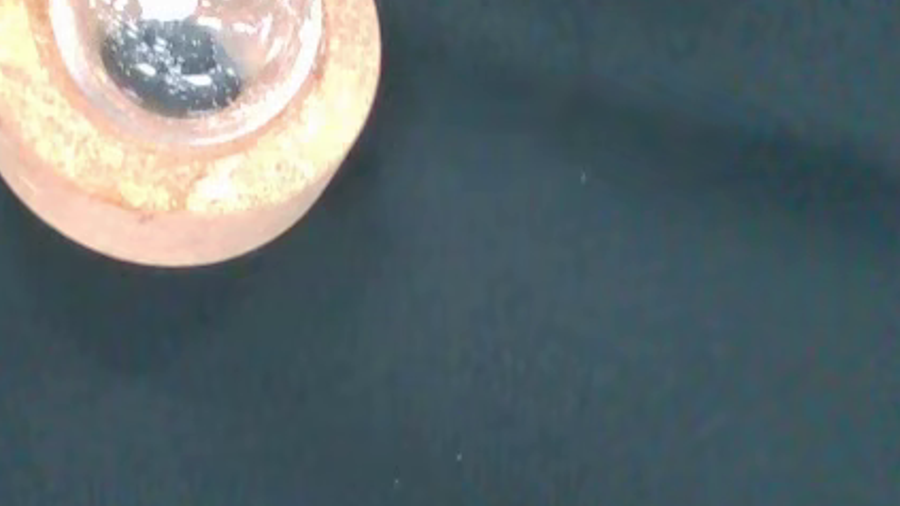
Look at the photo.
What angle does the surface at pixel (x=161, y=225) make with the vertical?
4 degrees
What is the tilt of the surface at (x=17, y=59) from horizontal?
9 degrees
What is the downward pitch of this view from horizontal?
63 degrees
